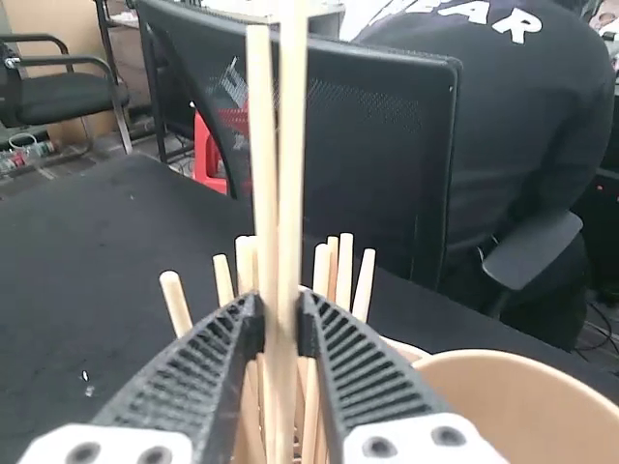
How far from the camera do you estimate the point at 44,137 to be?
216.8cm

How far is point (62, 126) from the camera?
7.041ft

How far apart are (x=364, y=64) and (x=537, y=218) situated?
0.518m

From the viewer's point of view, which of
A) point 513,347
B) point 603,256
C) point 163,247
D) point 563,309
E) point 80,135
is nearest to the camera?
point 513,347

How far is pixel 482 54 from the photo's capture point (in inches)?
24.42

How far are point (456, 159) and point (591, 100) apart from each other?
24.6 centimetres

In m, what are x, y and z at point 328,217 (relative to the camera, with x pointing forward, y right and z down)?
(0.568, 0.032, -0.013)

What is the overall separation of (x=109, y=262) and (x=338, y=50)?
294mm

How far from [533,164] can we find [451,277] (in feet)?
0.703

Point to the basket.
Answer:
(407, 353)

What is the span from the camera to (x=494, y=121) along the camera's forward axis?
2.026 ft

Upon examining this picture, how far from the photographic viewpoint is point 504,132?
62.7 centimetres

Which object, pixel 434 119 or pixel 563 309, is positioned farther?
pixel 563 309

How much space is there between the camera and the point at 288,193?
4.76 inches

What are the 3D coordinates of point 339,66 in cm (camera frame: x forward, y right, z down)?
(37.1, 3.0, -13.6)

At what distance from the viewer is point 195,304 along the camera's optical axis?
0.389m

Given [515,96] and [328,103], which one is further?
[515,96]

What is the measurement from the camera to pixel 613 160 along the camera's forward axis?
1342mm
